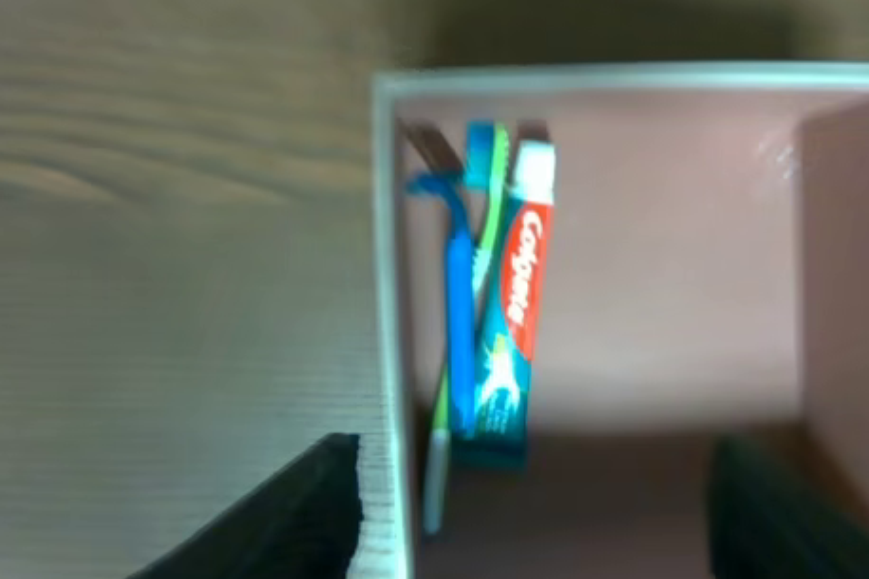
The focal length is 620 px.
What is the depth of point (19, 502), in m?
0.265
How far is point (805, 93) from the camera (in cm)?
23.7
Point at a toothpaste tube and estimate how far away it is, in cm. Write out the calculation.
Location: (498, 445)
Edges: (488, 464), (548, 143)
Size in the image = √((548 - 488)² + (464 - 143)²) = 327 px
Real size ≈ 14.5 cm
Depth = focal length · real size / size in the image = 620 · 14.5 / 327 = 27.5 cm
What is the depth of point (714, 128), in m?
0.292
